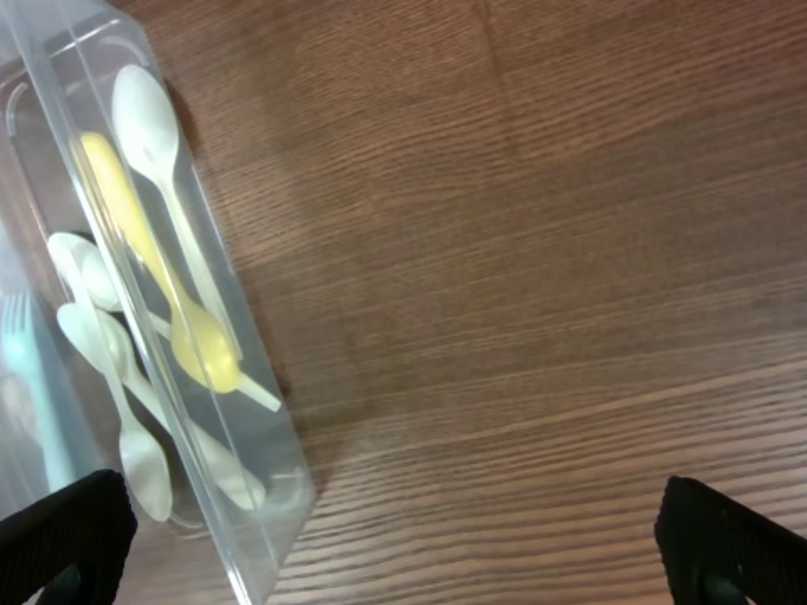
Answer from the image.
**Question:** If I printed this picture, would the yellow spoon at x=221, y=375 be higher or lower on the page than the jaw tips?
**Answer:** Higher.

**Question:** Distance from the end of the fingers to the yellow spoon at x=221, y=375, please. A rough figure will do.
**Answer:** 9 inches.

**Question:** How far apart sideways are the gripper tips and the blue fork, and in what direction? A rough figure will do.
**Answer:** 9 inches left.

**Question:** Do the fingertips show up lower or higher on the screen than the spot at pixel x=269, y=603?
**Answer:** Higher.

